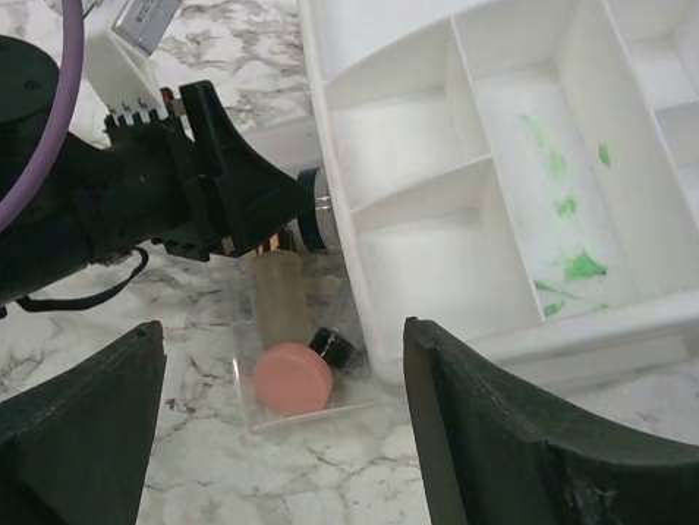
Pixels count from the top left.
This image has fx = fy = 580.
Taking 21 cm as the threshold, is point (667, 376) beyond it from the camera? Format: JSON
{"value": true}
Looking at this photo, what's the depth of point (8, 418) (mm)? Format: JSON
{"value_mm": 82}
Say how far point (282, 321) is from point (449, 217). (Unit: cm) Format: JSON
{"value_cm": 20}
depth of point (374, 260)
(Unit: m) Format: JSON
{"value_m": 0.24}
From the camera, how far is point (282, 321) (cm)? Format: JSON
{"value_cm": 41}
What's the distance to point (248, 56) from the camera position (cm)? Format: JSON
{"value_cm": 53}
